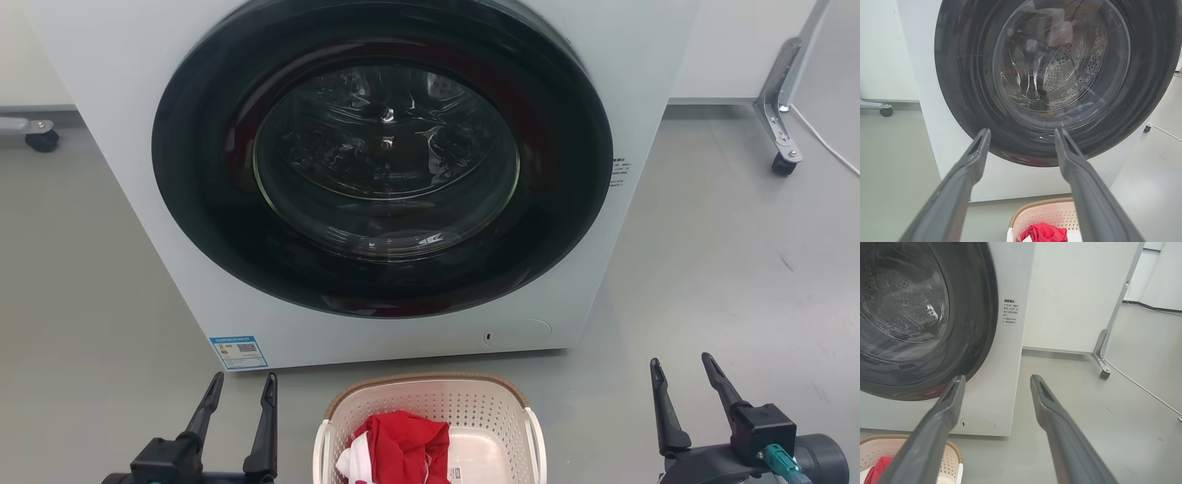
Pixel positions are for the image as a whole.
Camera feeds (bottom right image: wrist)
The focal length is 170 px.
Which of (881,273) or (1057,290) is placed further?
(1057,290)

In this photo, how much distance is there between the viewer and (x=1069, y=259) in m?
0.881

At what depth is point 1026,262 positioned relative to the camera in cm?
32.5

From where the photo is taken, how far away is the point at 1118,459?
0.573m

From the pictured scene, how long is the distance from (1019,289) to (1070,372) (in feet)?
2.706

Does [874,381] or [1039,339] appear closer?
[874,381]

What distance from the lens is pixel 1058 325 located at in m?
1.043

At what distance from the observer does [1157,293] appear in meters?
3.083

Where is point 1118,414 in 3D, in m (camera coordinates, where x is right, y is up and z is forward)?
(0.442, -0.234, 0.771)

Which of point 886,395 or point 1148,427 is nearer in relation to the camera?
point 886,395

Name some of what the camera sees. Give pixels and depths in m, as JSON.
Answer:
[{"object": "door", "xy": [872, 309], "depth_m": 0.362}]

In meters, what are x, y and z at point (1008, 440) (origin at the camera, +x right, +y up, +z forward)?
(-0.046, -0.288, 0.594)

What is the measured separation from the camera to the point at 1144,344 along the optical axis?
1.558m

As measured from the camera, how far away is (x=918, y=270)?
332 millimetres

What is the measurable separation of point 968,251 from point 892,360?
1.014 feet

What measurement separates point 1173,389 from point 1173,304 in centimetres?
278.3

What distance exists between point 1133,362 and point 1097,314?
49.9 cm

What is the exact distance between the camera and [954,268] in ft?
0.983
